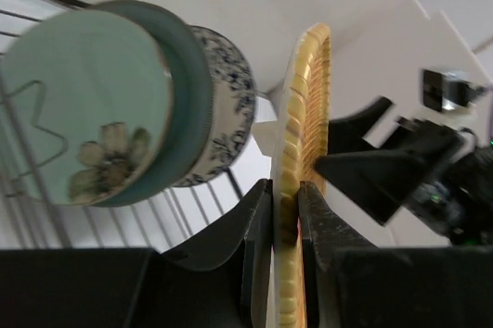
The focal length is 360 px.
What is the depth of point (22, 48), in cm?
36.1
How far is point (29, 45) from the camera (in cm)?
36.2
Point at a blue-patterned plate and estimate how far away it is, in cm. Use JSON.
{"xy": [227, 89], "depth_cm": 47.7}
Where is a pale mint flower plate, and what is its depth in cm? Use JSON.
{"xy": [84, 123], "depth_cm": 35.3}
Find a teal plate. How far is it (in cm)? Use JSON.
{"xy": [190, 95], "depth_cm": 37.4}
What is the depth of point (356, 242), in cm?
8.2
